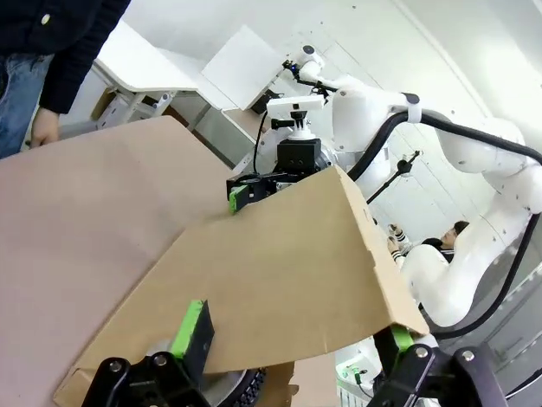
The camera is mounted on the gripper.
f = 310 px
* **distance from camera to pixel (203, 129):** 9.9 feet.
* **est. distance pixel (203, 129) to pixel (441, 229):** 9.5 feet.
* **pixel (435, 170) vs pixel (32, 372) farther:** Pixel (435, 170).
